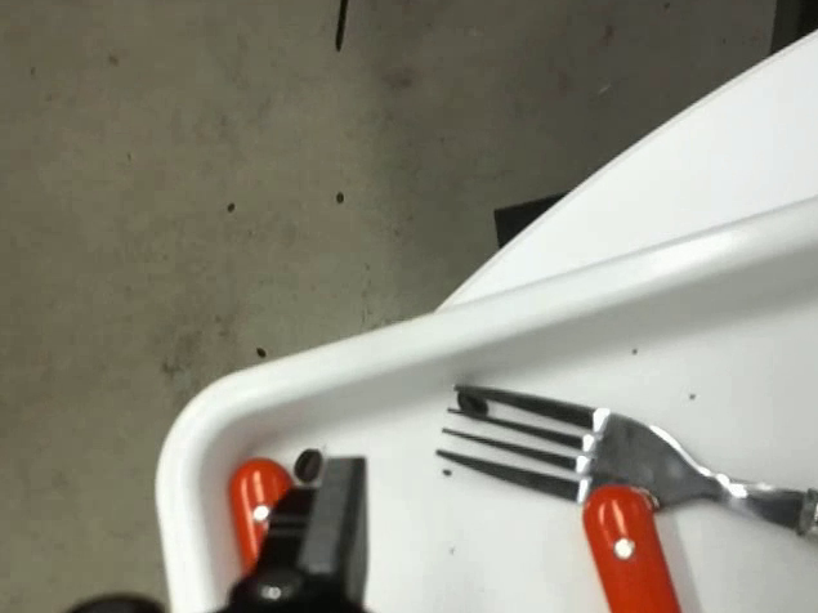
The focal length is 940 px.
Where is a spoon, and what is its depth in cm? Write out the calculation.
Location: (647, 605)
Edges: (608, 608), (674, 589)
Apparent size = sqrt((674 - 608)**2 + (608 - 589)**2) = 69 px
Physical size ~ 1.7 cm
Distance from the camera = focal length * physical size / apparent size = 940 * 1.7 / 69 = 23.2 cm
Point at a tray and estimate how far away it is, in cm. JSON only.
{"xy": [495, 568], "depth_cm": 25.6}
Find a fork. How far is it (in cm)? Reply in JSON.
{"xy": [674, 464], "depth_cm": 24.6}
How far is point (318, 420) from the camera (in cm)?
26.9
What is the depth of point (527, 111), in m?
1.076
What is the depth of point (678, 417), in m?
0.251
